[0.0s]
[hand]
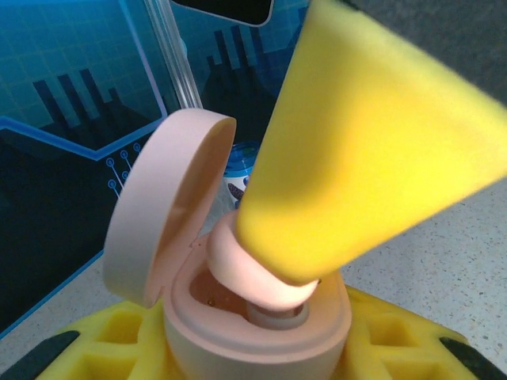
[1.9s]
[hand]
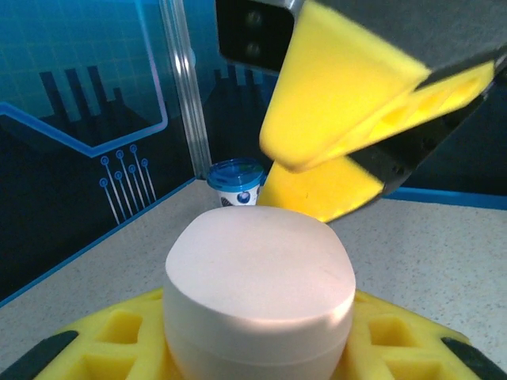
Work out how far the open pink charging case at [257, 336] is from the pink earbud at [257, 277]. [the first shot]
0.4 in
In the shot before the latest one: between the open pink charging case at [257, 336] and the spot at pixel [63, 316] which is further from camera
the spot at pixel [63, 316]
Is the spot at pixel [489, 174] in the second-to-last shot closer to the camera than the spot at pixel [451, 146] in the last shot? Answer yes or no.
yes
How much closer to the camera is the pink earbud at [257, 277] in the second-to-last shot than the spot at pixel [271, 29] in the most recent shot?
4.0 in
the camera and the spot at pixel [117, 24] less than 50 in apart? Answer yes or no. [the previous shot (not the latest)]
yes
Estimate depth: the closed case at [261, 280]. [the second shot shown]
2.1 in
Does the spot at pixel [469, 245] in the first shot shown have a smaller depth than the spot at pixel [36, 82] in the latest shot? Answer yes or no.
yes
